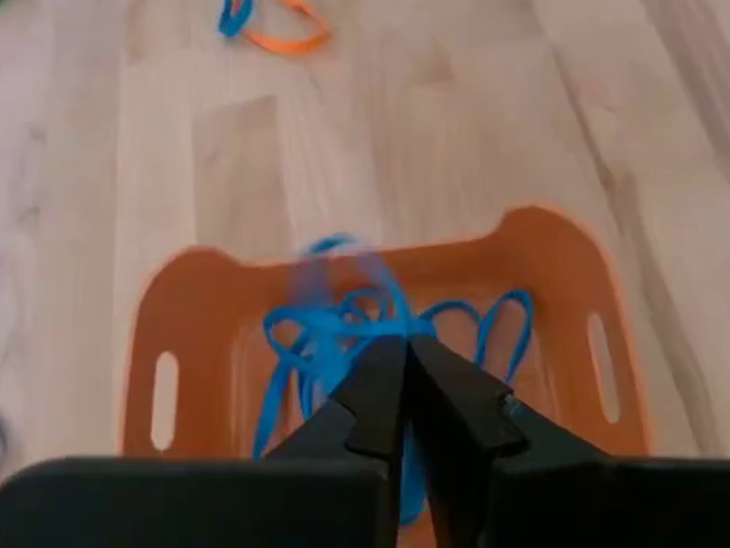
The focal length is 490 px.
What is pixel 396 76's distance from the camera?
0.25 meters

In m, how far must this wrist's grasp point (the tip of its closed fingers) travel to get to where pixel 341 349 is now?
0.09

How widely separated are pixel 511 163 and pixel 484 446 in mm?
183

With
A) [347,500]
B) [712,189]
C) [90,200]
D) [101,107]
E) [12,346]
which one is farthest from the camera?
[101,107]

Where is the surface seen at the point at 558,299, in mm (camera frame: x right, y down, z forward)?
(69, 9, 175)

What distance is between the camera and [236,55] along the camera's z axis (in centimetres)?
27.7

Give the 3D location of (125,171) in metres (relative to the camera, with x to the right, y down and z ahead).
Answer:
(-0.130, -0.056, 0.266)

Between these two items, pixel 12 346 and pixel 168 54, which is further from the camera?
pixel 168 54

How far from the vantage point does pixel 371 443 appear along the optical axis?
0.199ft

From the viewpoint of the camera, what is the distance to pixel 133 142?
0.892 feet

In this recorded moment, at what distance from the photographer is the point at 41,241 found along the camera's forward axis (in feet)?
0.86

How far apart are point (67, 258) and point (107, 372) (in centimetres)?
7.0

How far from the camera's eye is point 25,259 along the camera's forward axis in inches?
10.24

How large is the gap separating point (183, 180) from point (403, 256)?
13.9cm

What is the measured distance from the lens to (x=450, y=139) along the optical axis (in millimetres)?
233

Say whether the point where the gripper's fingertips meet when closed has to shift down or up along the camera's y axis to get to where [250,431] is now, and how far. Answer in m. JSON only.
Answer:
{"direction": "down", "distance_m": 0.044}

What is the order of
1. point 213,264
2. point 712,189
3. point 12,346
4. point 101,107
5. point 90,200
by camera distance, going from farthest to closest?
1. point 101,107
2. point 90,200
3. point 12,346
4. point 712,189
5. point 213,264

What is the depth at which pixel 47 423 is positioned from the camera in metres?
0.23

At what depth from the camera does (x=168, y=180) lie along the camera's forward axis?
0.848 feet

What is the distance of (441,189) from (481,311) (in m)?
0.06

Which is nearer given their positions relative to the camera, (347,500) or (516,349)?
(347,500)

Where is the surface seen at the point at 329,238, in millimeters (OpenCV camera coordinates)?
(-17, -16, 229)

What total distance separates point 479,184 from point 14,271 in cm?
24.5

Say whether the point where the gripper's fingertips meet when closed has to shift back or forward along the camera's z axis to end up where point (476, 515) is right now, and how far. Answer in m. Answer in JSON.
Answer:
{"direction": "back", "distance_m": 0.043}

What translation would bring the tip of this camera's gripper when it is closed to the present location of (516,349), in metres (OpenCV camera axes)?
(0.049, 0.009, 0.082)

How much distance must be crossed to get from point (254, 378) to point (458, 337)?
0.09m

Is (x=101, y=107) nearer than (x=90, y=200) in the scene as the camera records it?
No
